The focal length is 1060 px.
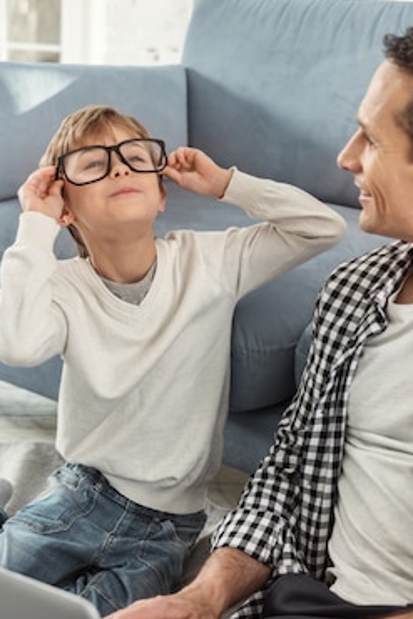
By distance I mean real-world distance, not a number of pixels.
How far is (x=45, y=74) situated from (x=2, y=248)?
511 mm

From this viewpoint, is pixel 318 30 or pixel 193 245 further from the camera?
pixel 318 30

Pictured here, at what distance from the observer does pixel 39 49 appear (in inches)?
201

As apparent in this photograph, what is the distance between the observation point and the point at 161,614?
1.09 m

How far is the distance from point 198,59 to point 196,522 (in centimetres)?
143

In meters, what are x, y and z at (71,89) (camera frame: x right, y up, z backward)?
(-0.32, 0.51, -2.48)

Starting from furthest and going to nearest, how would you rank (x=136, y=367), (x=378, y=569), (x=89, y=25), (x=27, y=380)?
(x=89, y=25) → (x=27, y=380) → (x=136, y=367) → (x=378, y=569)

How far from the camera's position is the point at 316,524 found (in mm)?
1287

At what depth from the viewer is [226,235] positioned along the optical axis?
5.63 feet

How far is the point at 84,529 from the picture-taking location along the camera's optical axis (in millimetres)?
1641

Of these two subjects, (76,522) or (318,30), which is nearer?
(76,522)

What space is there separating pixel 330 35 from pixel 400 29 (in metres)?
0.18

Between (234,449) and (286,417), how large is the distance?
63 centimetres

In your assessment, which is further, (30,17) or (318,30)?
(30,17)

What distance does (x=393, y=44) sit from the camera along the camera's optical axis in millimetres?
1187

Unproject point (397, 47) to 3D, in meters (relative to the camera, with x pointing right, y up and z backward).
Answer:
(0.21, 0.29, -1.18)

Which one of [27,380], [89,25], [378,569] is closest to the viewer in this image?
[378,569]

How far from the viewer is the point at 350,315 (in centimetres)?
129

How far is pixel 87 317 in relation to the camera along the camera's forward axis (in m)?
1.62

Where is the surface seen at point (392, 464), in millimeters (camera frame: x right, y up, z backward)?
(216, -180, -1229)

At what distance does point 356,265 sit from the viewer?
1.34 metres

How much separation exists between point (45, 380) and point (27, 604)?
4.59 ft

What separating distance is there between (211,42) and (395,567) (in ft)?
6.05
